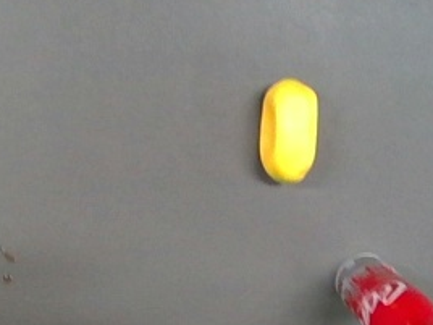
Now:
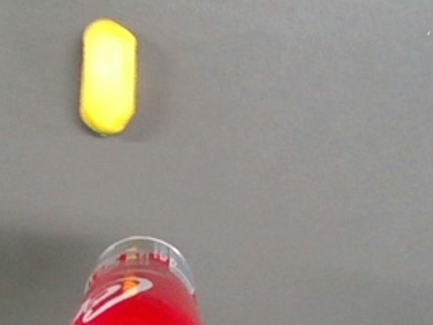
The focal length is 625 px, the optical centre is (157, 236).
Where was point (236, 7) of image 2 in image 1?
[402, 59]
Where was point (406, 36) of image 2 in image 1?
out of view
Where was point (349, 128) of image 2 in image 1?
out of view
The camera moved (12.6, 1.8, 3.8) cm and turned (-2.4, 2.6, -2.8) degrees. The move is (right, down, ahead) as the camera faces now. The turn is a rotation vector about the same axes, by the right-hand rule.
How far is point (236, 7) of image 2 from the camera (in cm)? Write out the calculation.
In image 1: (402, 59)
Lens distortion: small
Corrected for the turn = (402, 59) rotated by (2.4, -2.6, 2.8) degrees = (382, 45)
Parallax in x = 382 - 236 = 146 px
Pixels from centre = 382 - 157 = 225 px
Depth = (focal length × move right - pixels from centre × move ahead) / parallax = (625 × 12.6 - 225 × 3.8) / 146 = (7875 - 855) / 146 = 7020 / 146 = 48.1 cm
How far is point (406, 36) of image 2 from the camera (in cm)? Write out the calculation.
In image 1: out of view, so can't triangulate
Depth ≈ 48.6 cm
